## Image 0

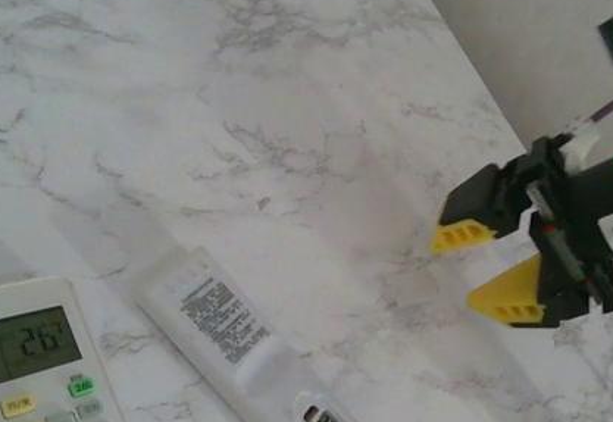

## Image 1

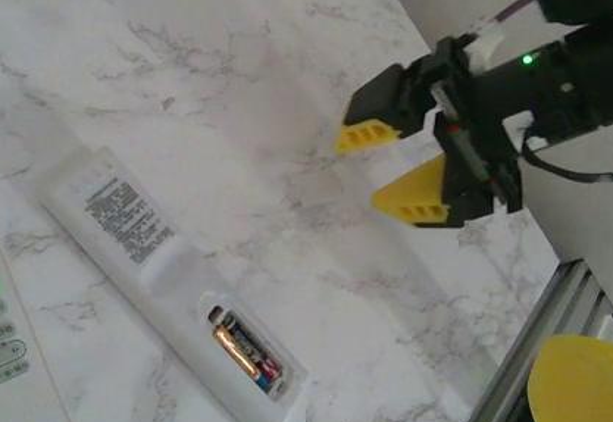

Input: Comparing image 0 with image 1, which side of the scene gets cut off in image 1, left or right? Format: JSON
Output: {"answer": "left"}
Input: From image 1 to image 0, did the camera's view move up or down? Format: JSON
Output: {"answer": "up"}
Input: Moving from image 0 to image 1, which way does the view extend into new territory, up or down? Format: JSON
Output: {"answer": "down"}
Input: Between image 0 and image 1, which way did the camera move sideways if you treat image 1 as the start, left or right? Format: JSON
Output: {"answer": "left"}
